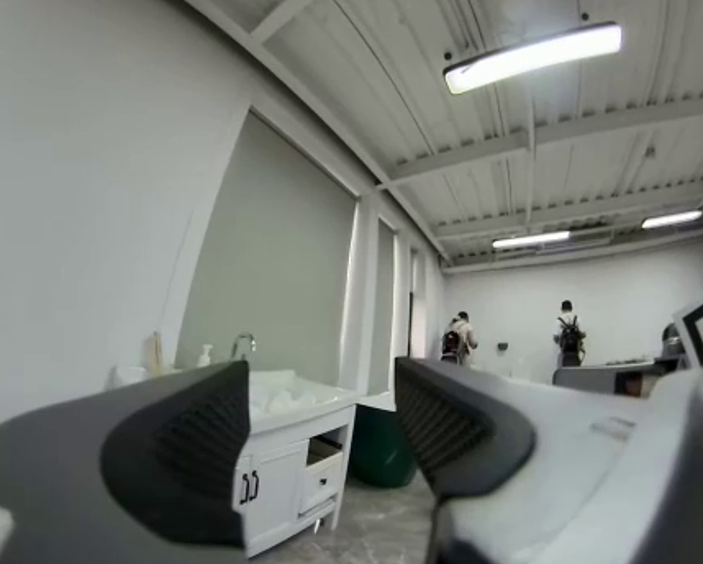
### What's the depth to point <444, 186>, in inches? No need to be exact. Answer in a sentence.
From the lens, point <444, 186> is about 112 in away.

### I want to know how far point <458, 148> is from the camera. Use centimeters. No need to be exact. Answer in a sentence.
Along the camera's viewing axis, point <458, 148> is 216 cm out.

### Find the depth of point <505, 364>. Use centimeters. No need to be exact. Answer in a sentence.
In camera coordinates, point <505, 364> has a depth of 427 cm.

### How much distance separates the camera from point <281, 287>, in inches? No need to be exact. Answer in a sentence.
The estimated depth of point <281, 287> from the camera is 64 in.

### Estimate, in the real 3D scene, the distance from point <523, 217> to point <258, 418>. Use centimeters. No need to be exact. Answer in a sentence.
The distance separating point <523, 217> and point <258, 418> is roughly 395 cm.

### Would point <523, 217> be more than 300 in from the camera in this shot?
No.

